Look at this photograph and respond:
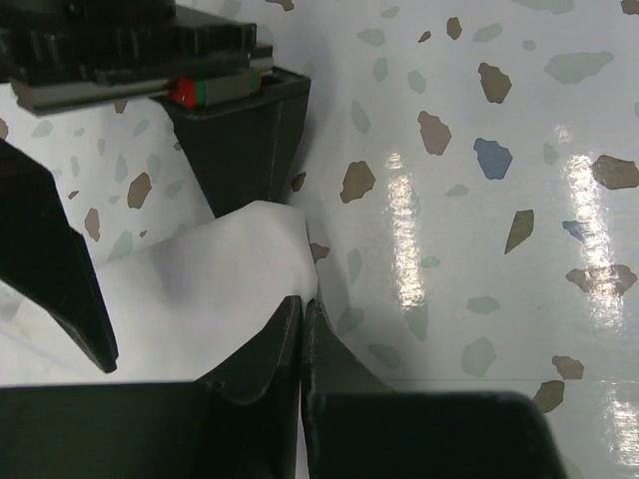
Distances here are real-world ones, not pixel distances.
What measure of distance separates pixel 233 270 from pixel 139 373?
7.8 centimetres

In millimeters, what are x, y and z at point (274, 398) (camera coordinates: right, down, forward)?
(-8, 25, 62)

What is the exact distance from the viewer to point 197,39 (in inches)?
4.30

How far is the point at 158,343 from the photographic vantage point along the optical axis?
19.5 centimetres

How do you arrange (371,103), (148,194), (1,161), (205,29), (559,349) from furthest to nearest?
(148,194), (371,103), (559,349), (205,29), (1,161)

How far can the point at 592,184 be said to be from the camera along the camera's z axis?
0.143m

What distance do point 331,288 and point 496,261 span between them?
0.225ft

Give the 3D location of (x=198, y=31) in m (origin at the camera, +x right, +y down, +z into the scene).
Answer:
(-0.036, -0.060, 0.110)

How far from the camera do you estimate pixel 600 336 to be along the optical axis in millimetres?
136

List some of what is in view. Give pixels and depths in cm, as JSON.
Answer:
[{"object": "folded white t-shirt", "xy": [200, 289], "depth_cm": 18.7}]

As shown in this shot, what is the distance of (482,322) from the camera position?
0.150 metres

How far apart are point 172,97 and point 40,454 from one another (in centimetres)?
10.8

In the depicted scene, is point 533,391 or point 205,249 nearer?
point 533,391

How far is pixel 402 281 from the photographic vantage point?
0.533ft

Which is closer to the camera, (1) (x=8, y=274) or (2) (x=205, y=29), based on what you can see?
(1) (x=8, y=274)

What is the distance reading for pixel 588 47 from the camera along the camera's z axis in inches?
5.85

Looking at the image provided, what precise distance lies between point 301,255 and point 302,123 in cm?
5.6

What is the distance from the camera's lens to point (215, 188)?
167 mm
